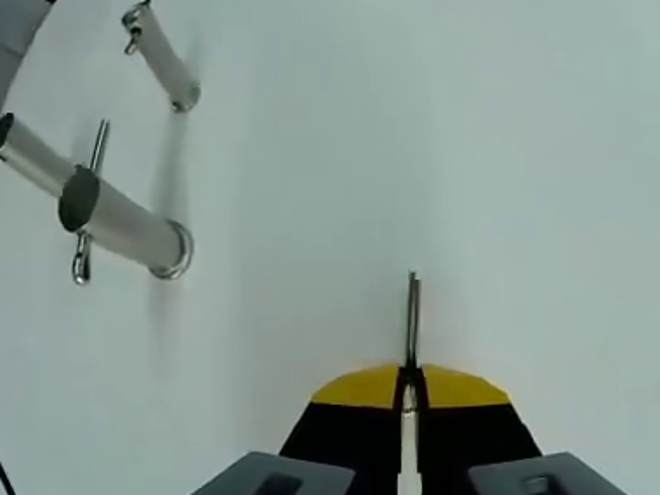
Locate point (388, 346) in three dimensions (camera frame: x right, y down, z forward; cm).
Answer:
(2.2, 3.9, 14.0)

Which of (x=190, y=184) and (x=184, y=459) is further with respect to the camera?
(x=190, y=184)

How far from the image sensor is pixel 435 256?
0.480 feet

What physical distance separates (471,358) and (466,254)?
4.3 centimetres

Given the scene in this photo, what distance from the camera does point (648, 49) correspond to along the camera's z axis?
0.536 feet

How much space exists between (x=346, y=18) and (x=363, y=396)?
19.0 cm

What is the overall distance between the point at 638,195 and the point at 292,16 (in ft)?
0.721

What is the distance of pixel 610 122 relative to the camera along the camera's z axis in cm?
15.3

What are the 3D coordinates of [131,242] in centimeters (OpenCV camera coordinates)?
(-7.0, 0.0, 11.7)

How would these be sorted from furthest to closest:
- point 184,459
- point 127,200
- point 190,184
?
point 190,184 → point 184,459 → point 127,200

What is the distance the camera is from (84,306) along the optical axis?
15.4 centimetres

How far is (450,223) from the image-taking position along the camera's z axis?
0.488ft

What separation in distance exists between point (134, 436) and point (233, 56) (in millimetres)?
199

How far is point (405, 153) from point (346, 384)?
103 millimetres

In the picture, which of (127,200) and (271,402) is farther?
(271,402)

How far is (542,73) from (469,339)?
149mm

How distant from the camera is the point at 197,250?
15.5cm

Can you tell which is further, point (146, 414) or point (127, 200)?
point (146, 414)

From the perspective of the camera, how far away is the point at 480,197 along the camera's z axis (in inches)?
5.91

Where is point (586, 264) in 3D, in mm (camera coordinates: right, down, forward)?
(115, 11, 138)

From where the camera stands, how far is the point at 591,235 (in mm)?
141

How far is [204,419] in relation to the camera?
0.139 m

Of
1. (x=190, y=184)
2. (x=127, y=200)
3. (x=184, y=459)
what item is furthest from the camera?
(x=190, y=184)
